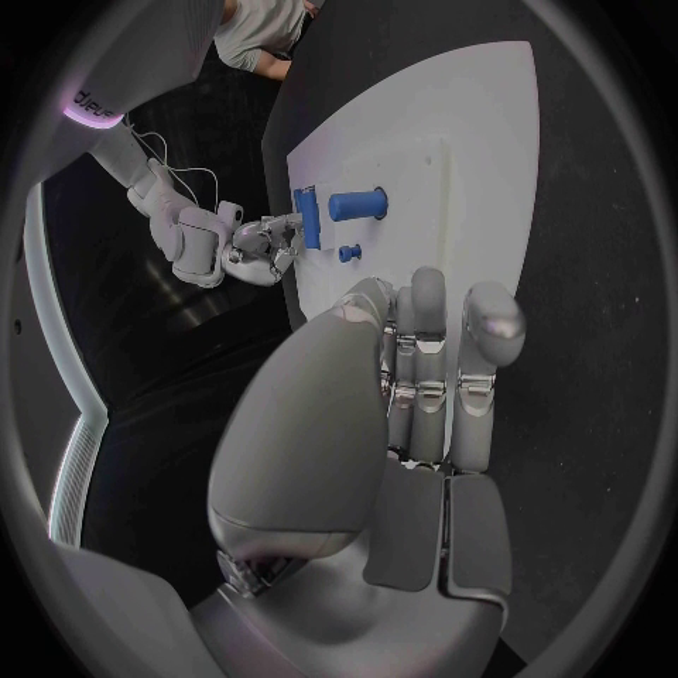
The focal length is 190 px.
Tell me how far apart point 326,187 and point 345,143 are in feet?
0.157

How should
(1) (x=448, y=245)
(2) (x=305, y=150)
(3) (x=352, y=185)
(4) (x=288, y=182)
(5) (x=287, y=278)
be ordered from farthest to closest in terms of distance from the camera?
(5) (x=287, y=278), (4) (x=288, y=182), (2) (x=305, y=150), (3) (x=352, y=185), (1) (x=448, y=245)

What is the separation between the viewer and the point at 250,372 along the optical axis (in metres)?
1.019

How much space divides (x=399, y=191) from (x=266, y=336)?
1227 millimetres

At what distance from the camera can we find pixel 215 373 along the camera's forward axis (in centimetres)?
101.6

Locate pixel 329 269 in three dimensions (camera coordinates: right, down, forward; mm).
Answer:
(-15, -78, 256)

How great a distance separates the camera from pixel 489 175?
6.5cm

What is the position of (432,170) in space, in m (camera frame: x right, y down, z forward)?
(0.053, -0.079, 0.086)

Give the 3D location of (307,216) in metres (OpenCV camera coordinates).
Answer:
(-0.040, -0.118, 0.210)

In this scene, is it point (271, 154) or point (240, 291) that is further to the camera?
point (240, 291)

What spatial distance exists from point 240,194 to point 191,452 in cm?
98.9

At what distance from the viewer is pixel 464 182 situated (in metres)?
0.079

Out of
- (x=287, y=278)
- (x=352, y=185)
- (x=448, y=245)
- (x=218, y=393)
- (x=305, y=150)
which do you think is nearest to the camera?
(x=448, y=245)

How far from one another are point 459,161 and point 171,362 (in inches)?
60.80

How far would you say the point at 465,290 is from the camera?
3.90 inches

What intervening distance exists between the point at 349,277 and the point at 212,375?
45.06 inches

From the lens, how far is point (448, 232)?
0.321 ft

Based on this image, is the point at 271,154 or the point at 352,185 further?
the point at 271,154

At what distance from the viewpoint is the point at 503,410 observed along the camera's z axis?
102 millimetres

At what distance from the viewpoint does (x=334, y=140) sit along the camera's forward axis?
158mm

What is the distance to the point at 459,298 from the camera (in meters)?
0.104

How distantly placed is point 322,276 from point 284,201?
22.9 centimetres

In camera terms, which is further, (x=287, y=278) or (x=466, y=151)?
(x=287, y=278)
